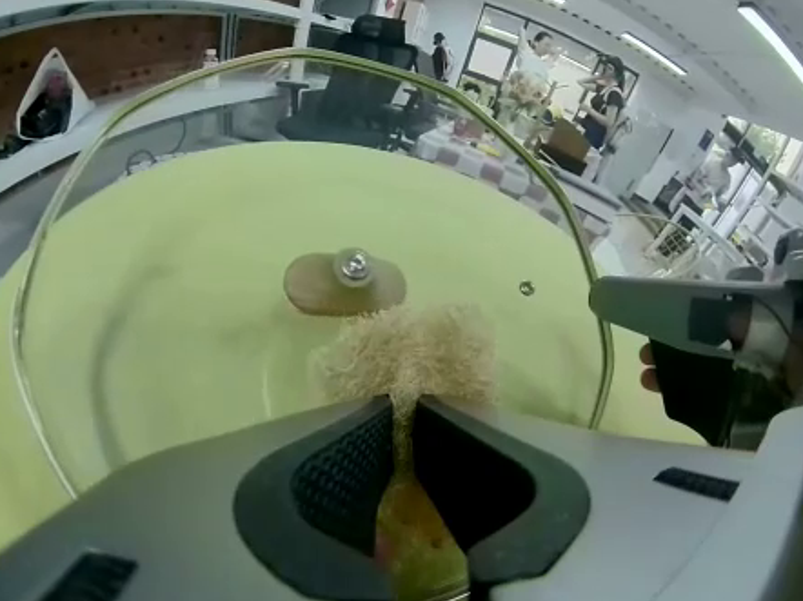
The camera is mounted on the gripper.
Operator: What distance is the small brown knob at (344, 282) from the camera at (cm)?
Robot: 13.9 centimeters.
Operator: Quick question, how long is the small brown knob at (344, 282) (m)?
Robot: 0.071 meters.
